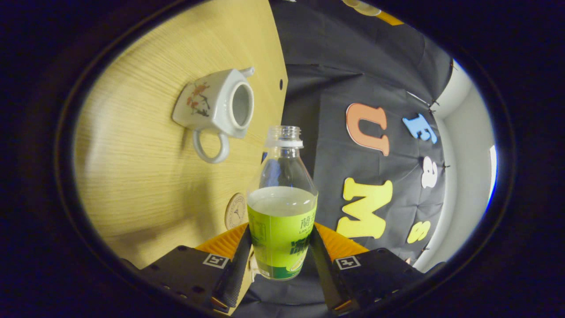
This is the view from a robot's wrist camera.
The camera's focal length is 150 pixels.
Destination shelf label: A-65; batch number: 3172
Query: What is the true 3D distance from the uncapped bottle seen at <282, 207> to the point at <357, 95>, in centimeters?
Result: About 92.7cm.
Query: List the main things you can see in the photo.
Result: A bottle with a green label held in a gripper, a white teapot, a wooden table, a small round wooden object, and colorful letters on a black cloth.
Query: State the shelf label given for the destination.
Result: A-65
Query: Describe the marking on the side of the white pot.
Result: It has a reddish-brown and dark painted design on its white surface.
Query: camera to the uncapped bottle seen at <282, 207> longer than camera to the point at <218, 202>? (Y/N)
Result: N
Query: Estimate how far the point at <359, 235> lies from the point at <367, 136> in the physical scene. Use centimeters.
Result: It's about 61.4cm.
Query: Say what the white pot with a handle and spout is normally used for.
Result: Brewing and pouring tea
